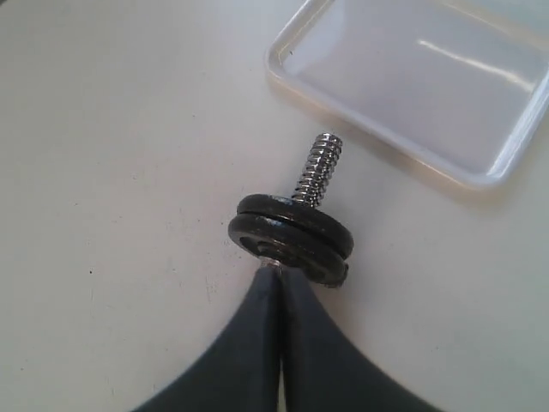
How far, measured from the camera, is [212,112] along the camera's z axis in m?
0.428

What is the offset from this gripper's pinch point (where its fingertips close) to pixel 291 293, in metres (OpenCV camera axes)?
(0.003, -0.007, -0.020)

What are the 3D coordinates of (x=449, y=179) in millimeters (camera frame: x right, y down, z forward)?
(156, -6, 376)

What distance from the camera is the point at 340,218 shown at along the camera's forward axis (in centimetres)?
36.7

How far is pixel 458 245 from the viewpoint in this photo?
34.9 centimetres

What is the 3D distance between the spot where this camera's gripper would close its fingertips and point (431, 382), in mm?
244

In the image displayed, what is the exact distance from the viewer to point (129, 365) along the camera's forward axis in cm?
32.5

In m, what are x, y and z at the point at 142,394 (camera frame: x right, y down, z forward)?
(-0.096, 0.153, 0.315)

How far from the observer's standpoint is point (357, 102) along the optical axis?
423 millimetres

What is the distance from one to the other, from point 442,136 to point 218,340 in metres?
0.368

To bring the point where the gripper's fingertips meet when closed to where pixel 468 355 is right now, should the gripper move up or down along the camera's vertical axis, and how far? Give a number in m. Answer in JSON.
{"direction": "down", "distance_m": 0.092}

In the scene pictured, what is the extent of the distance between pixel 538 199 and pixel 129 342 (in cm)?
35.6

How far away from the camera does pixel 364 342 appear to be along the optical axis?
0.321m

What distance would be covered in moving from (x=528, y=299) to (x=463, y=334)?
5.9 centimetres

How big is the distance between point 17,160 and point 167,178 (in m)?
0.154

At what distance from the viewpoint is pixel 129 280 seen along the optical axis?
35.3cm

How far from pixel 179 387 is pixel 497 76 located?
0.453m

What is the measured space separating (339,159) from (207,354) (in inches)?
13.11

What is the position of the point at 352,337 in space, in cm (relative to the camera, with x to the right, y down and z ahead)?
(6.1, 11.5, 32.3)

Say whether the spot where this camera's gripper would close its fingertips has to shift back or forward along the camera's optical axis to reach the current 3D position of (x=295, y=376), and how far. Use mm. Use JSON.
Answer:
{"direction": "back", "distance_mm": 48}

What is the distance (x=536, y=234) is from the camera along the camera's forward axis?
34.9cm

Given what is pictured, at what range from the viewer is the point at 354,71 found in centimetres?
44.1
